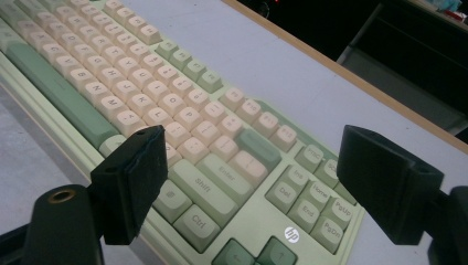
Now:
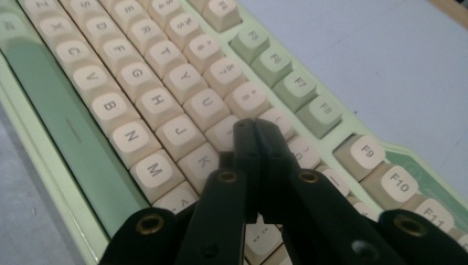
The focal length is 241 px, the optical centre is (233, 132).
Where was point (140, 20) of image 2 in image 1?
[97, 36]
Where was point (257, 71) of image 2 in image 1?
[172, 62]
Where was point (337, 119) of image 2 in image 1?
[218, 82]
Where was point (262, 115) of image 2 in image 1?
[175, 80]
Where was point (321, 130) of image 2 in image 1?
[210, 88]
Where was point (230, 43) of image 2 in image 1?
[155, 50]
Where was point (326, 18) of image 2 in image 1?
[222, 47]
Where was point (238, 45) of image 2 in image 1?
[160, 50]
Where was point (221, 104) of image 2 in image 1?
[150, 75]
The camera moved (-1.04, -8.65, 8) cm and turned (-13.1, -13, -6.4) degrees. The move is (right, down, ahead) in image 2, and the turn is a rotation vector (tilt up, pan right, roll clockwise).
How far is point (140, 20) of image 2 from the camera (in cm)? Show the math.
Match in image 1: (97, 36)
Lens distortion: small
Without the rotation = (97, 36) rotated by (13.1, 13, 6.4) degrees = (164, -35)
Shift in y = -35 - 20 = -55 px
Pixels from centre = -35 - 132 = -167 px
Depth = (focal length · move down - pixels from centre · move ahead) / shift = (241 · (-8.65) - (-167) · 8) / (-55) = (-2084.65 - (-1336)) / (-55) = -748.65 / (-55) = 13.6 cm
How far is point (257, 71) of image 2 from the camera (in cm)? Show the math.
Match in image 1: (172, 62)
Lens distortion: small
Without the rotation = (172, 62) rotated by (13.1, 13, 6.4) degrees = (237, -4)
Shift in y = -4 - 71 = -75 px
Pixels from centre = -4 - 132 = -136 px
Depth = (focal length · move down - pixels from centre · move ahead) / shift = (241 · (-8.65) - (-136) · 8) / (-75) = (-2084.65 - (-1088)) / (-75) = -996.65 / (-75) = 13.3 cm
